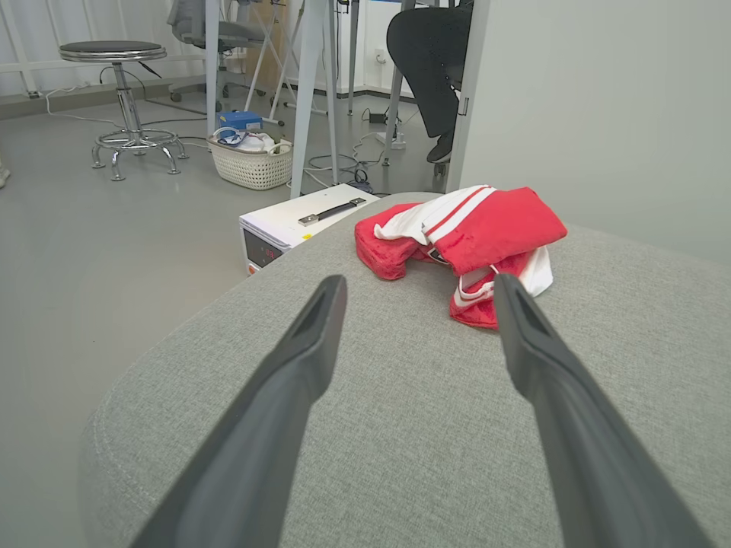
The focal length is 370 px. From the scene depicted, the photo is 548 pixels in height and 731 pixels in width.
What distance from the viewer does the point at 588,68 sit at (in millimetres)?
565

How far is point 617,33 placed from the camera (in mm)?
520

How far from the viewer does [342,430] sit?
23.7 centimetres

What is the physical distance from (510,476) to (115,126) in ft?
8.514

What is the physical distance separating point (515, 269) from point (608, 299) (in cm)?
9.3

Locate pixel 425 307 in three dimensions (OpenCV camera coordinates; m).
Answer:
(0.052, 0.029, 0.318)

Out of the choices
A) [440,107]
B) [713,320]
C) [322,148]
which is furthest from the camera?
[322,148]

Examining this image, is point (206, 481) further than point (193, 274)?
No

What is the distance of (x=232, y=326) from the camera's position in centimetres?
32.0

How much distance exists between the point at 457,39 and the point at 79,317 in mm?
1371

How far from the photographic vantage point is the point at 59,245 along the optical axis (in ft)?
3.635

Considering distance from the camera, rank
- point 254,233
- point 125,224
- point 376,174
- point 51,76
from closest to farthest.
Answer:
point 254,233, point 125,224, point 376,174, point 51,76

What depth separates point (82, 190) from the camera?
143.4 cm

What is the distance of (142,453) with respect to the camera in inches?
9.76

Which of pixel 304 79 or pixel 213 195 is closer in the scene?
pixel 304 79

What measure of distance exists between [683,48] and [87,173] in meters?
1.938

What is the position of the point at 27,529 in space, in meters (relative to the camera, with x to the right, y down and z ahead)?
(-0.445, 0.338, 0.509)

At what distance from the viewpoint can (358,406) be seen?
24.9cm

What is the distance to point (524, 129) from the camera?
2.198 feet

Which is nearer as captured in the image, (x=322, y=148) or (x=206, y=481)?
(x=206, y=481)

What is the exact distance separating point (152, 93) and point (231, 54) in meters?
0.609

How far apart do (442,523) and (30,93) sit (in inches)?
117.46

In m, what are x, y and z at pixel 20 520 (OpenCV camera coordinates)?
(-0.461, 0.330, 0.518)
